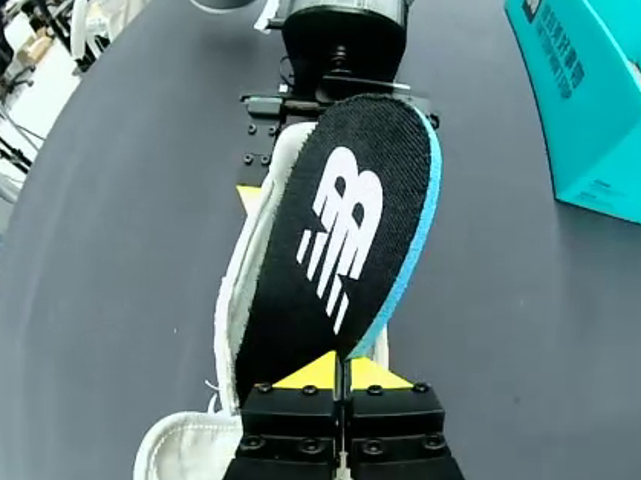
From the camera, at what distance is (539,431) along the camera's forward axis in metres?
0.18

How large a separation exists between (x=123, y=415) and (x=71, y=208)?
0.23 metres

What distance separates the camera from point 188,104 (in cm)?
31.1

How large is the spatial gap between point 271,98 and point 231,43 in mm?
224

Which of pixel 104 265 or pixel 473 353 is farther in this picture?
pixel 104 265

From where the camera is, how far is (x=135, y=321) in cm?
23.7

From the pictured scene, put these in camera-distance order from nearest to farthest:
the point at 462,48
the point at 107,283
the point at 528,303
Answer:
the point at 528,303 < the point at 107,283 < the point at 462,48

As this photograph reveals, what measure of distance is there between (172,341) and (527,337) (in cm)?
27.9

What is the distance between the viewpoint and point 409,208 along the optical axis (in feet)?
0.28

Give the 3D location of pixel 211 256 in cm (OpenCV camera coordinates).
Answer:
(-8.8, 1.3, 25.0)

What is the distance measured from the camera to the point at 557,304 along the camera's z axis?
209mm

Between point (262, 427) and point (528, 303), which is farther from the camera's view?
point (528, 303)

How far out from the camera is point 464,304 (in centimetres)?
21.9

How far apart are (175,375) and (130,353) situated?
0.160 ft

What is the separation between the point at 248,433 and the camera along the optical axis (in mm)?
73

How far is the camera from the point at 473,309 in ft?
0.71

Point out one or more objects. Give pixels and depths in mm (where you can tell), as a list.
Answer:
- shoe (253,243): 160 mm
- shoebox (627,106)
- insole (344,243): 105 mm

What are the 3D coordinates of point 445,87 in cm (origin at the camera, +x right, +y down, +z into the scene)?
(12.8, -15.9, 28.9)
